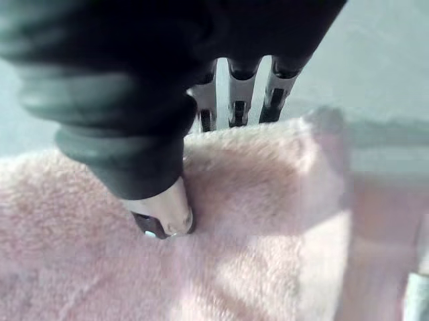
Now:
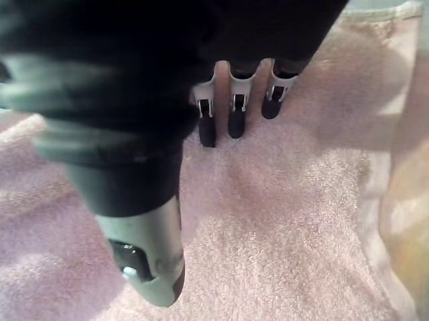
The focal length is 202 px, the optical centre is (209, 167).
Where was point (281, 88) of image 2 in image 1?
on the gripper
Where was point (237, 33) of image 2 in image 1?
on the gripper
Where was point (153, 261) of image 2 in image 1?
on the gripper
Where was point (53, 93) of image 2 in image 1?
on the gripper
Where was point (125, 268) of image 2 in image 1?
on the gripper
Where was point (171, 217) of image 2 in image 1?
on the gripper
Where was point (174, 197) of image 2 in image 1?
on the gripper
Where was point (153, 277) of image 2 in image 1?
on the gripper
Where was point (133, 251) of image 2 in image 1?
on the gripper
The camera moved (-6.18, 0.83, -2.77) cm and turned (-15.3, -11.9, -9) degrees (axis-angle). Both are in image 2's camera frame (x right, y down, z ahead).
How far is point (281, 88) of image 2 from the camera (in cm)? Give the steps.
In image 1: it moves with the camera, so can't triangulate
Estimated depth ~ 13.7 cm
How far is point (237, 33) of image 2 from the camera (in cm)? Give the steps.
In image 1: it moves with the camera, so can't triangulate
Estimated depth ~ 6.5 cm
